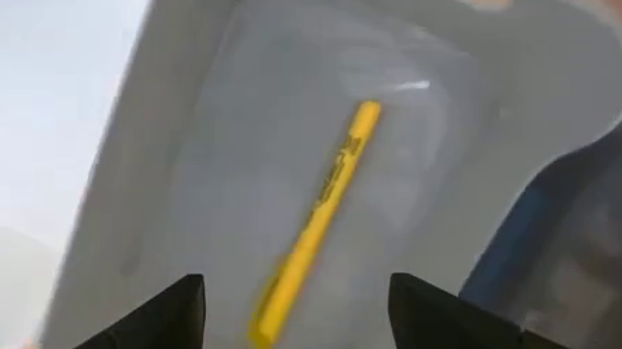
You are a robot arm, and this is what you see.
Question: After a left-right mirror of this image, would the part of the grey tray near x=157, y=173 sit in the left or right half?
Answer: Right.

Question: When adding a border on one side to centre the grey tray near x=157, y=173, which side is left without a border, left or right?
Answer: Right.

